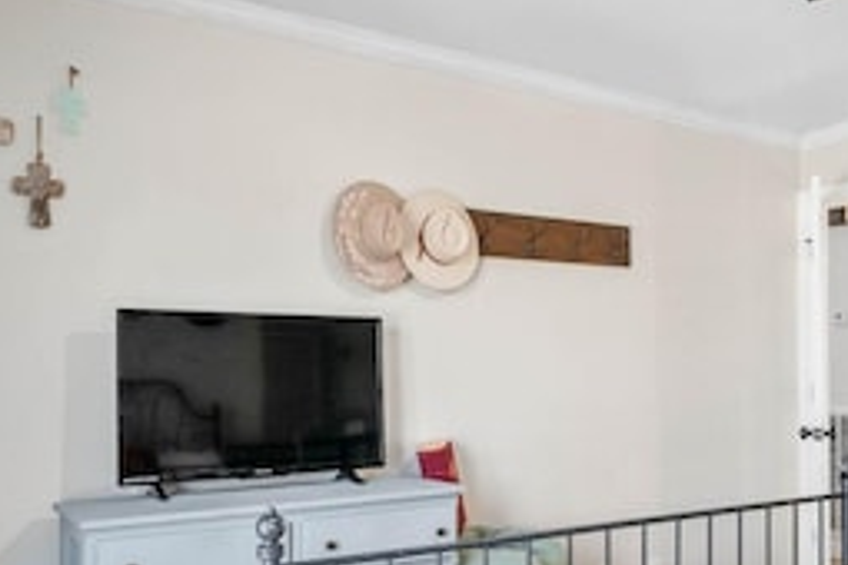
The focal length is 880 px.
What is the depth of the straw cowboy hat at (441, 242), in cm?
337.7
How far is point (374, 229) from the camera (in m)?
3.219
